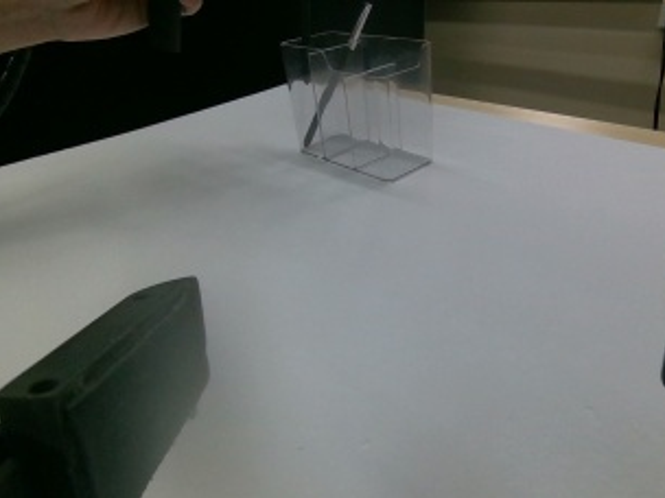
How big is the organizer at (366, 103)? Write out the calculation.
Actual size: about 11.7 cm
Edges: (357, 40), (357, 171)
Size in the image = 171 - 40 = 131 px
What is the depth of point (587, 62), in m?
1.427
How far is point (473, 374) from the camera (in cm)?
21.7
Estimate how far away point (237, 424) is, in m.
0.205
